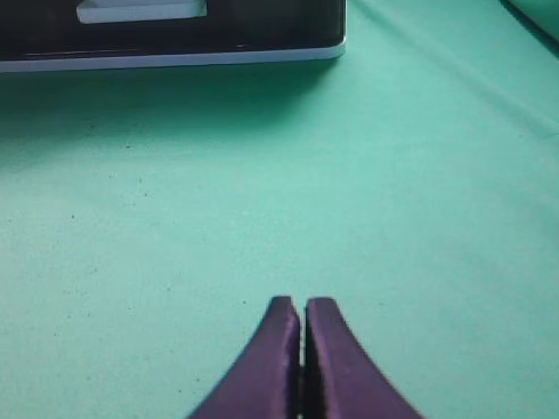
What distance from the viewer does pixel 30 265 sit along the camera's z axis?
32.2 centimetres

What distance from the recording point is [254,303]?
0.29m

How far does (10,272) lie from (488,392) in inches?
9.91

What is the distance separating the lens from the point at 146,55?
1.597 ft

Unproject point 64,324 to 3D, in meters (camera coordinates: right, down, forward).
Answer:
(-0.106, 0.056, 0.288)

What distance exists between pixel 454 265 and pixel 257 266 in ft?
0.34

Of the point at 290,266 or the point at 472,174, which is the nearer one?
the point at 290,266

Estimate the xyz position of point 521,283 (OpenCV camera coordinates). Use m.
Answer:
(0.121, 0.037, 0.279)

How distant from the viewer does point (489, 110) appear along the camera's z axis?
15.49 inches

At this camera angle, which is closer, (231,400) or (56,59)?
(231,400)

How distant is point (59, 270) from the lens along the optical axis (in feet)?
1.04

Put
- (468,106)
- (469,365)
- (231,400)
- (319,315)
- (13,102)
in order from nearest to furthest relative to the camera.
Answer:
1. (231,400)
2. (319,315)
3. (469,365)
4. (468,106)
5. (13,102)

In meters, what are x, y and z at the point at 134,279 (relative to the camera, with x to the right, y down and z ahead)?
(-0.077, 0.037, 0.306)

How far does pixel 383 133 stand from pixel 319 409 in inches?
12.51

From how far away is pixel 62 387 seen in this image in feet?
0.86

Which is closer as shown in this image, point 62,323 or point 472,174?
point 62,323

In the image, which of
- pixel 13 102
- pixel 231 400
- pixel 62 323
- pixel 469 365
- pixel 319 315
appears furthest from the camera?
pixel 13 102

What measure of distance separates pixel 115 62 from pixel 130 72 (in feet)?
0.06

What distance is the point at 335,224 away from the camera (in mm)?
323

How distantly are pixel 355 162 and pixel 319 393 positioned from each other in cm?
28.6

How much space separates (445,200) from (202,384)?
171mm

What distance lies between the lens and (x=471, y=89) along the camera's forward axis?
41.7cm

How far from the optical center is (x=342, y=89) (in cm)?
43.6
